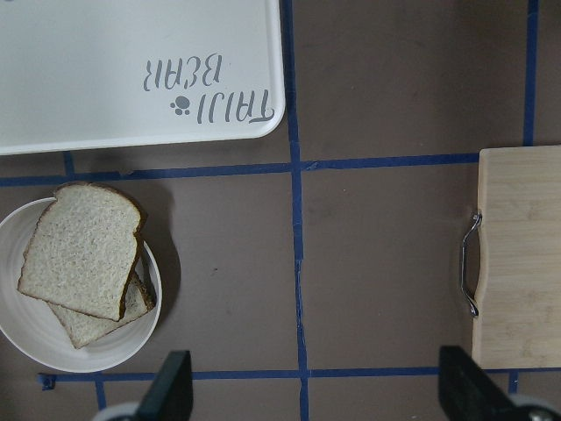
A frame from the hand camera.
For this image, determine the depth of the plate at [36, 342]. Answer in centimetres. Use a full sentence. From the lens, the plate at [36, 342] is about 46.3 centimetres away.
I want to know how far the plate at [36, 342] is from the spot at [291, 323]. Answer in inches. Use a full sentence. The Euclidean distance from the plate at [36, 342] to the spot at [291, 323] measures 11.6 inches.
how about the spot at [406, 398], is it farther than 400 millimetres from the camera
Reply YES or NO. YES
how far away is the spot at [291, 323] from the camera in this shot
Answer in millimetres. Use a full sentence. The spot at [291, 323] has a depth from the camera of 461 millimetres.
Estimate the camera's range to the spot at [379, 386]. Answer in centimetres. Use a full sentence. From the lens, the spot at [379, 386] is about 47.0 centimetres away.
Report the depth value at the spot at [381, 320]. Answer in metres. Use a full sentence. Measured from the camera, the spot at [381, 320] is 0.455 metres away.
